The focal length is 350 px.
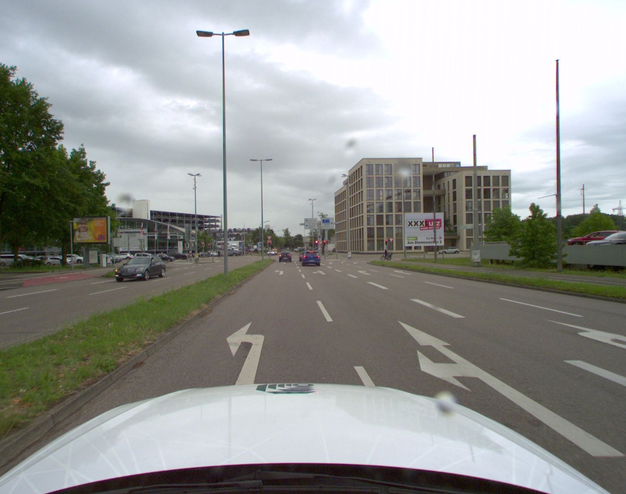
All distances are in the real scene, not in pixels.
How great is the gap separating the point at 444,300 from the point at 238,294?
652cm

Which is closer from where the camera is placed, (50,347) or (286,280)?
(50,347)

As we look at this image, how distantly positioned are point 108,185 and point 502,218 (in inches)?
2179

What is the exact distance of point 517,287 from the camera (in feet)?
48.3

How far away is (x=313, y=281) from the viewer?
57.0 feet

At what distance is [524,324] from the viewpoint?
7.40 meters

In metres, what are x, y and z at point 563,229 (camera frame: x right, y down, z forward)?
(13.21, -0.90, 20.04)

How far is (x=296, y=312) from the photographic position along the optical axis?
853 centimetres

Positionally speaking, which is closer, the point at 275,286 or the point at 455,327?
the point at 455,327

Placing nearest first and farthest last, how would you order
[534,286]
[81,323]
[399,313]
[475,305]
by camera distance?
[81,323]
[399,313]
[475,305]
[534,286]

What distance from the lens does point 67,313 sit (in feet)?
26.8

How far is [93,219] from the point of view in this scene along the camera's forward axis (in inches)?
1310

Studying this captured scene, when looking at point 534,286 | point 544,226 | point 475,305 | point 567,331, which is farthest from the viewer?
point 544,226

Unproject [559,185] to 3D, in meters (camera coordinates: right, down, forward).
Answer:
(12.98, -3.23, 20.07)

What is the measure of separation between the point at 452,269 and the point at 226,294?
60.3 feet

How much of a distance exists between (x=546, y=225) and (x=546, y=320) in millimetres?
18167

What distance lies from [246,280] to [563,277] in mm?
14488

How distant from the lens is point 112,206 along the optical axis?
4918 cm

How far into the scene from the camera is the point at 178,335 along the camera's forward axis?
6164 mm

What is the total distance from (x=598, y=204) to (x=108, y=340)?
221ft

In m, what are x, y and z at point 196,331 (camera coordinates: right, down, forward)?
(-2.25, 1.60, 6.44)

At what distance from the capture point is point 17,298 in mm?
12483
